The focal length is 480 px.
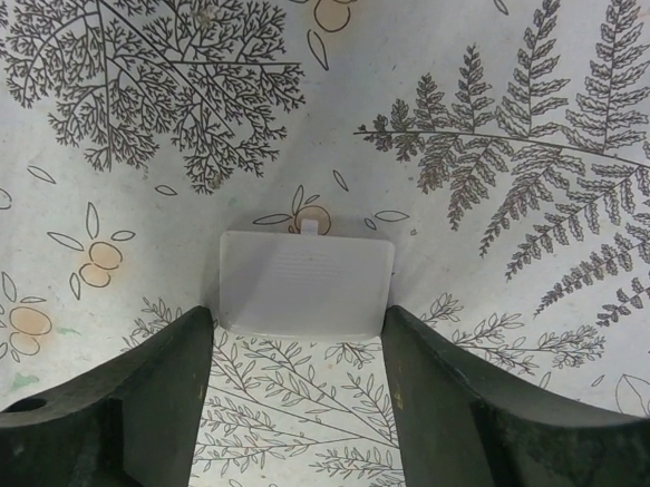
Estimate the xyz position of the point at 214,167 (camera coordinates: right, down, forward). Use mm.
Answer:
(-29, -20, 126)

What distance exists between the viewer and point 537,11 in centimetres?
11.5

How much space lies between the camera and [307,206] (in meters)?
0.133

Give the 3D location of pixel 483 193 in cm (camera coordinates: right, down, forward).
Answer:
(4.3, -1.4, 13.5)

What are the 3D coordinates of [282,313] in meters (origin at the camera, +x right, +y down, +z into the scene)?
(-0.013, 0.021, 0.146)

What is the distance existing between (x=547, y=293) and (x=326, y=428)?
0.089 meters

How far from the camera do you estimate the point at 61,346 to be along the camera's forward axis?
150 millimetres

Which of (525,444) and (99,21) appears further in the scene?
(99,21)

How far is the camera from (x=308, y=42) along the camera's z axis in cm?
11.4

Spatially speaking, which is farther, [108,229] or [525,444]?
[108,229]

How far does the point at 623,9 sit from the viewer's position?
0.116m

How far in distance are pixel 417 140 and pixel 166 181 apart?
67 mm

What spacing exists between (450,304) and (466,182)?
0.131ft

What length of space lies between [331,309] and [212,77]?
7.3 cm

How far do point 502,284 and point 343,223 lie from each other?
53 millimetres

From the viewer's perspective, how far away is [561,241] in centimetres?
14.4

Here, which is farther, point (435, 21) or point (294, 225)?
point (294, 225)

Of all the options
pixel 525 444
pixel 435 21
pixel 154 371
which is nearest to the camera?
pixel 525 444

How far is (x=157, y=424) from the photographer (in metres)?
0.092

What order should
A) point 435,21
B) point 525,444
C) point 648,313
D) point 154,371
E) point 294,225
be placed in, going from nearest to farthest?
point 525,444, point 154,371, point 435,21, point 294,225, point 648,313

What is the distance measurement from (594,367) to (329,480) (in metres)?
0.106

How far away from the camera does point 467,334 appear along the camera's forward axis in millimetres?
158

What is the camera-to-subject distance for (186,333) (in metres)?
0.117
